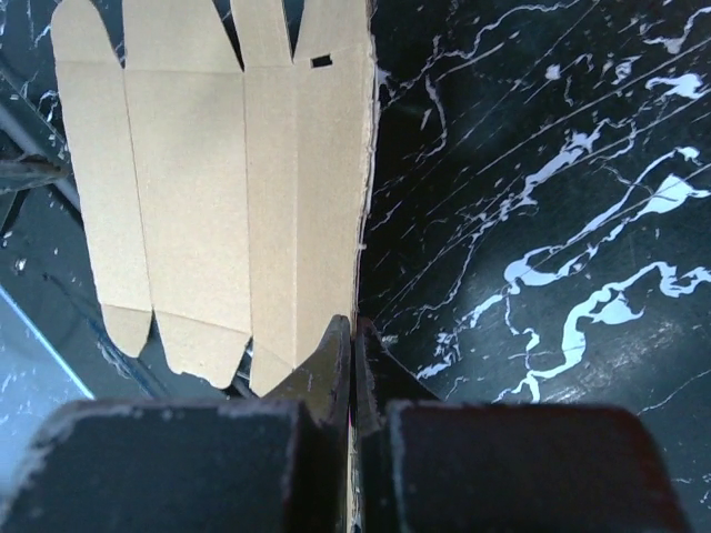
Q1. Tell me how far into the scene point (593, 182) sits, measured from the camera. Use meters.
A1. approx. 0.213 m

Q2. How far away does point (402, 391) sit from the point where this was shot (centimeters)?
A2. approx. 8.4 cm

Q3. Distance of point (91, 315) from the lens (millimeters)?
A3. approx. 363 mm

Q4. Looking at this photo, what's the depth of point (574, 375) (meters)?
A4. approx. 0.238 m

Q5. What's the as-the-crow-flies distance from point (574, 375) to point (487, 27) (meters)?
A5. approx. 0.189 m

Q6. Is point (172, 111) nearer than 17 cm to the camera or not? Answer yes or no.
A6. no

